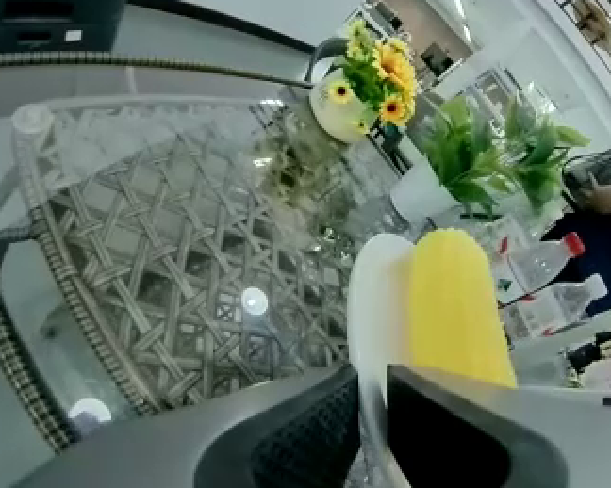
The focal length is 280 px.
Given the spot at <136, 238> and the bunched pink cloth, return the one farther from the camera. not in frame
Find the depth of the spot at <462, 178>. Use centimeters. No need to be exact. 39
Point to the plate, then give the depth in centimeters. <374, 298>, 12 centimetres
